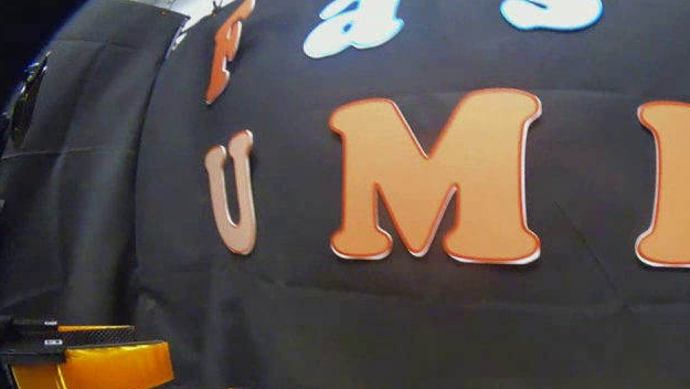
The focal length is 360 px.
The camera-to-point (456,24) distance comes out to 0.563 meters.
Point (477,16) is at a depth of 0.547 meters.
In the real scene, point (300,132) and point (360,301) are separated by 0.384 meters, point to point.
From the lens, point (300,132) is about 0.696 meters away.
